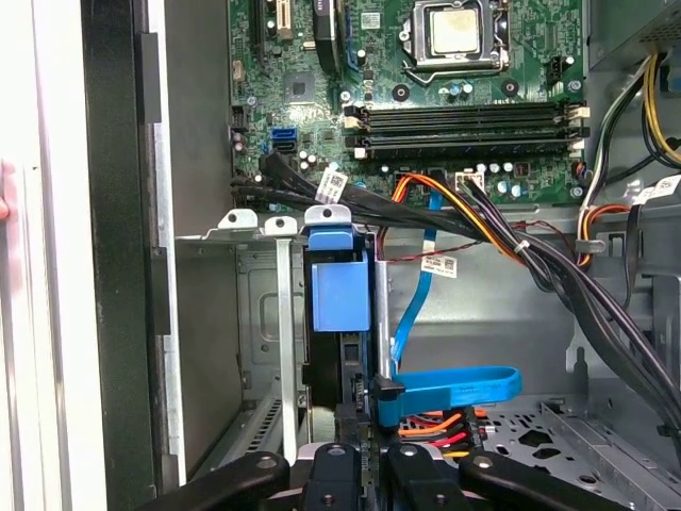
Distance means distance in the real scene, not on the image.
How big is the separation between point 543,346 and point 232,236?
9.90 inches

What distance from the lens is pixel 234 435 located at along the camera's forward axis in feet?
0.84

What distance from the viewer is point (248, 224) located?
160 millimetres

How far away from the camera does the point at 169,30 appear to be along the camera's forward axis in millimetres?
158

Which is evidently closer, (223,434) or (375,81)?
(223,434)

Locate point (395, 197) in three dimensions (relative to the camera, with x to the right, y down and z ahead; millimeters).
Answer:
(34, -39, 257)

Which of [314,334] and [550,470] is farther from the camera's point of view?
[550,470]

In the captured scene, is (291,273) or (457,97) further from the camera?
(457,97)

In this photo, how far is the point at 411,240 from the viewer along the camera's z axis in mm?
305

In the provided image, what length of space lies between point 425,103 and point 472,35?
5.5 cm

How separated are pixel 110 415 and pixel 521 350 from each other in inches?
10.76

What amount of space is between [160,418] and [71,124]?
282mm

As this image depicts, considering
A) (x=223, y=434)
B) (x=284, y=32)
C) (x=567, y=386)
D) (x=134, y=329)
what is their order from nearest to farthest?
(x=134, y=329) < (x=223, y=434) < (x=284, y=32) < (x=567, y=386)

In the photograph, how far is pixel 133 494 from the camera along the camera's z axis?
150mm

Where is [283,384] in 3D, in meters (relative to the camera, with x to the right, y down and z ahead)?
(-0.022, 0.048, 0.166)

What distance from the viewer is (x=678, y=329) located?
0.26 meters

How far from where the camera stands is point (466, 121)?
0.29m

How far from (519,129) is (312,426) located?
0.786 ft

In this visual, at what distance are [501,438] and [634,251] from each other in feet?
0.45

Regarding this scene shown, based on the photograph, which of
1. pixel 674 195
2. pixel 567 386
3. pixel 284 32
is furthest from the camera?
pixel 567 386

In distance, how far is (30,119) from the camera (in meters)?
0.33

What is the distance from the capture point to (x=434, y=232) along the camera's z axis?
10.20 inches

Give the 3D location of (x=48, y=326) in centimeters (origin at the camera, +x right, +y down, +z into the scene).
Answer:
(-23.2, 5.2, 33.4)
